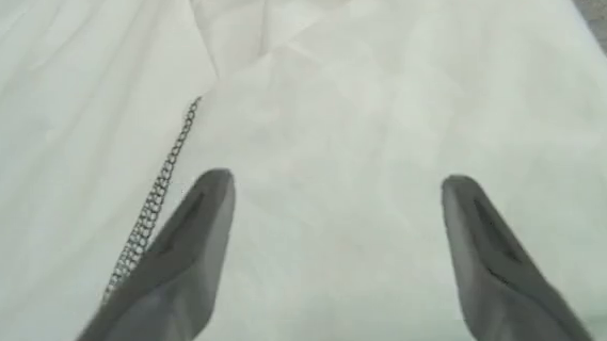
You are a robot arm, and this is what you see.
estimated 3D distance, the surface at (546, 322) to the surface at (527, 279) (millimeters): 8
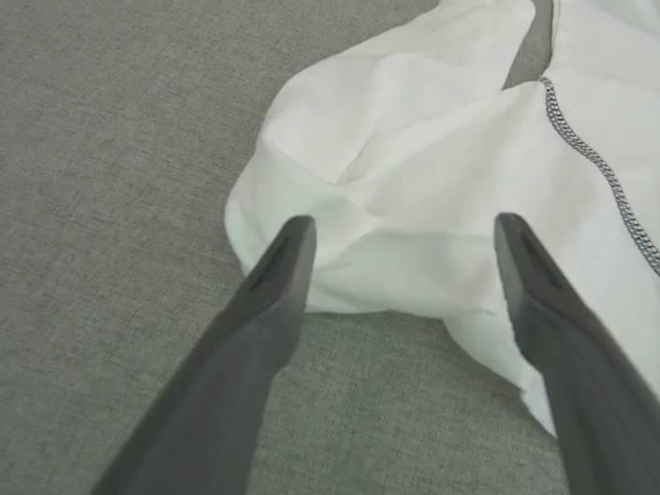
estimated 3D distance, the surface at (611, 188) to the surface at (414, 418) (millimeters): 129
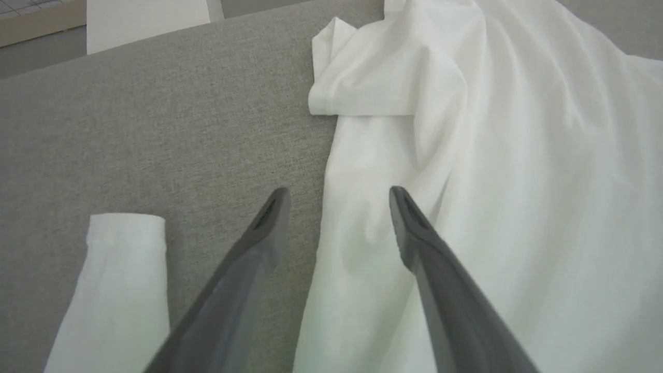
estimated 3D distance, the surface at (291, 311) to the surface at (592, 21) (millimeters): 360
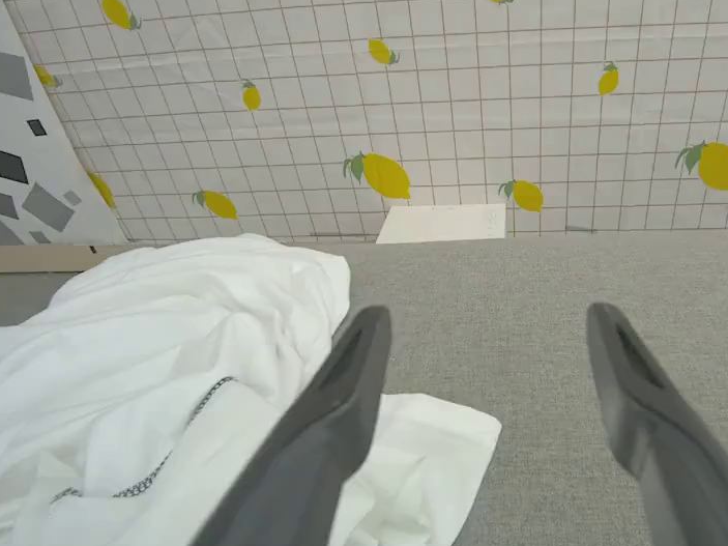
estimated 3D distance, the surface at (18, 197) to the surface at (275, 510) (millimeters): 1314
